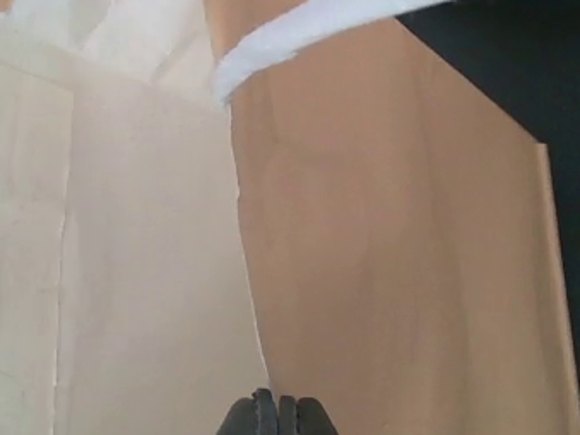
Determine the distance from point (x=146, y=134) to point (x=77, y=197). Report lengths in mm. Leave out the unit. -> 32
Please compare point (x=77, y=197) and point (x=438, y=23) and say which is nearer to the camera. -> point (x=77, y=197)
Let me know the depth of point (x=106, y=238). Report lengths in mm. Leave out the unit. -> 221
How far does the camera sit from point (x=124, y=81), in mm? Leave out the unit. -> 226
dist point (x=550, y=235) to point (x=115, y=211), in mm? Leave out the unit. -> 221
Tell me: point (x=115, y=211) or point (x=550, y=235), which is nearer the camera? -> point (x=115, y=211)
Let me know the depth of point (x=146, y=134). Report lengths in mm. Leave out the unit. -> 228
